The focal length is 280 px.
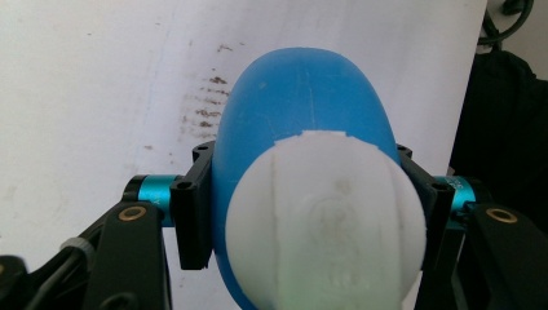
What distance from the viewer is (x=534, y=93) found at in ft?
1.22

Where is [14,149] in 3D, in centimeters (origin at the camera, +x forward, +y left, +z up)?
(28.0, 26.1, 0.6)

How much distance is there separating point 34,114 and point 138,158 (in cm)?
11.8

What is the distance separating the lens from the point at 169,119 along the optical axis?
0.28m

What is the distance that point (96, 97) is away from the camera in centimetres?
28.1

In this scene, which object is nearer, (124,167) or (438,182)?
(438,182)

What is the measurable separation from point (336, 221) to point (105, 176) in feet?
0.94

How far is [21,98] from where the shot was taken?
0.927 feet

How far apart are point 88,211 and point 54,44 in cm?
17.4

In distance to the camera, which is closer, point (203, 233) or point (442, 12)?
point (203, 233)

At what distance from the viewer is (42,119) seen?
0.922ft

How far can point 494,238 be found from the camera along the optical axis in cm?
6.4

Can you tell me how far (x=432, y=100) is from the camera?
0.897 ft

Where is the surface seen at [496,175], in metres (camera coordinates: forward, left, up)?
(0.389, -0.312, -0.028)

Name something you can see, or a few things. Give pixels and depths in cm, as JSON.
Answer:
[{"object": "white cap", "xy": [323, 218], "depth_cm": 5.6}]

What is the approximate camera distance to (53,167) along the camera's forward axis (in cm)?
27.9

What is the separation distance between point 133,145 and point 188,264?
228 mm
